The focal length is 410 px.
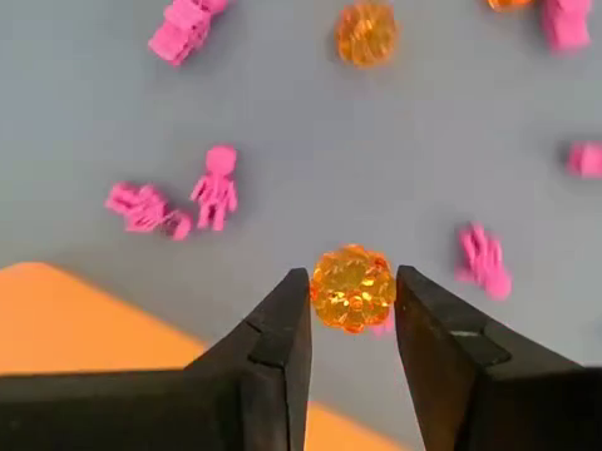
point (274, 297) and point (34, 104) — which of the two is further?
point (34, 104)

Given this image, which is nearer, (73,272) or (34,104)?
(34,104)

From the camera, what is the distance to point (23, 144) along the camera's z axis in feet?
0.556

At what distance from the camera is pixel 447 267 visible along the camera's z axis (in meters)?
0.188

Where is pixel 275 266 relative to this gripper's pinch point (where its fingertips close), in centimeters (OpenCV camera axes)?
(-2.5, 0.0, 7.7)

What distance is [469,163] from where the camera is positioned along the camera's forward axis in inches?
6.88

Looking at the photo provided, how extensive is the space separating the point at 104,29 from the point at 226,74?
4.9 cm

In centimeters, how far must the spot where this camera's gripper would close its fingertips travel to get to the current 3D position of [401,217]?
8.2

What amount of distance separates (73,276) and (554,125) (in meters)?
0.222

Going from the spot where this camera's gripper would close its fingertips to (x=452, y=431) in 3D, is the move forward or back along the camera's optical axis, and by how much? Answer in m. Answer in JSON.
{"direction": "back", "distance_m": 0.038}

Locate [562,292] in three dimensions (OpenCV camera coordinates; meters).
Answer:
(0.127, 0.033, 0.193)

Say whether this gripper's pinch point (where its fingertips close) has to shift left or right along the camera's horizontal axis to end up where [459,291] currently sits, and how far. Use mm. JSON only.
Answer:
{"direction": "right", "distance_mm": 62}

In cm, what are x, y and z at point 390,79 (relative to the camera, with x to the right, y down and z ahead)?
(3.7, -5.9, 16.5)

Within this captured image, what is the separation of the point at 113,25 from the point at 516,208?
0.185 metres

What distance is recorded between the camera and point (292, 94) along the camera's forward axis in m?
0.166

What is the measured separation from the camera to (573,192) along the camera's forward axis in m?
0.179

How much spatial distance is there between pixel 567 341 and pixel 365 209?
127 mm

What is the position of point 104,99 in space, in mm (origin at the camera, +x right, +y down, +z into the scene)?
(-79, -51, 165)

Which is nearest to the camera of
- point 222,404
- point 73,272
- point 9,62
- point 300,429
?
point 222,404

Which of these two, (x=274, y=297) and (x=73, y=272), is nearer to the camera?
(x=274, y=297)

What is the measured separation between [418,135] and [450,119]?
0.59 inches

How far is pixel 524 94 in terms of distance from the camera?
0.167 meters

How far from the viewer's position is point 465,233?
179 millimetres

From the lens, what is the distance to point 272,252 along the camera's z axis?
185mm

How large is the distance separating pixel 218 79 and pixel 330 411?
6.63 inches

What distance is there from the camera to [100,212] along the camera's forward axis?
0.178 meters

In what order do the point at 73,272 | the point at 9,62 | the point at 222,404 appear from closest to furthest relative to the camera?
the point at 222,404
the point at 9,62
the point at 73,272
